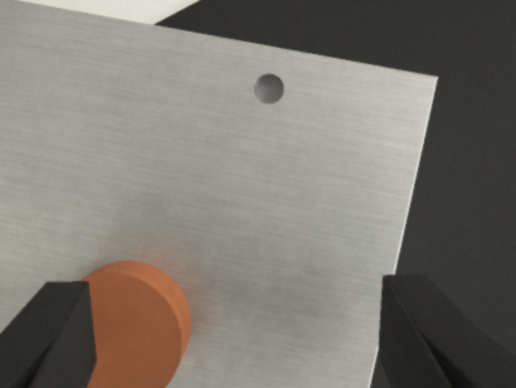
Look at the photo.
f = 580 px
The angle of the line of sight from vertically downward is 4 deg.
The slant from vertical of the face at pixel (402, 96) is 90 deg.
